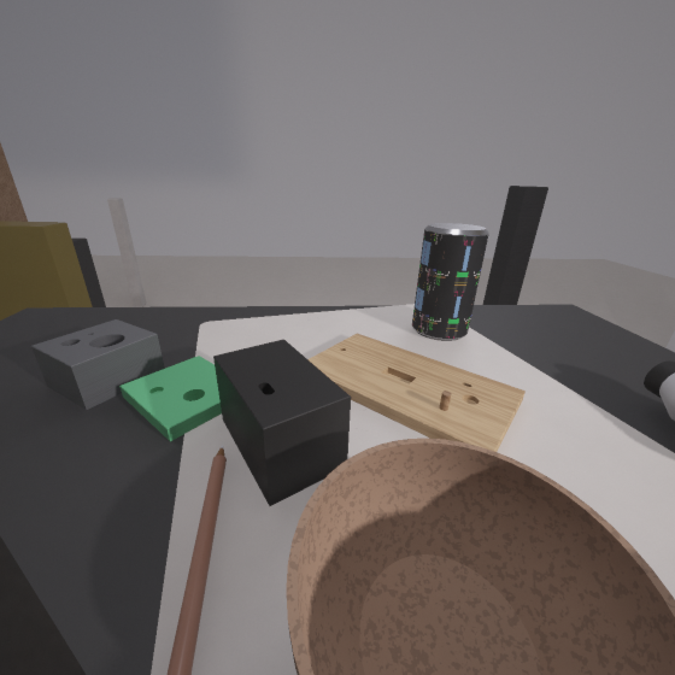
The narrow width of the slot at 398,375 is 0.013 m.
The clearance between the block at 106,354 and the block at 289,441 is 0.097 m.
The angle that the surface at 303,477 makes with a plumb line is 0 deg.
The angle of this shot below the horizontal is 25 deg.
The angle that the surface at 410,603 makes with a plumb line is 90 deg.
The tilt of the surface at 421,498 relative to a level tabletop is 60 deg.
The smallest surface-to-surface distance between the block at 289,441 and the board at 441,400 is 0.033 m.
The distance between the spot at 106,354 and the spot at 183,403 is 0.075 m.
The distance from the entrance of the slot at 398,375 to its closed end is 0.006 m.
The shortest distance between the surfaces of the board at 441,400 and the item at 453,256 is 0.058 m.
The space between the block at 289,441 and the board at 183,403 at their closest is 0.007 m.
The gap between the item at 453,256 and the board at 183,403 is 0.210 m.
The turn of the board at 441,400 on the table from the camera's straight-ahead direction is 52 deg.
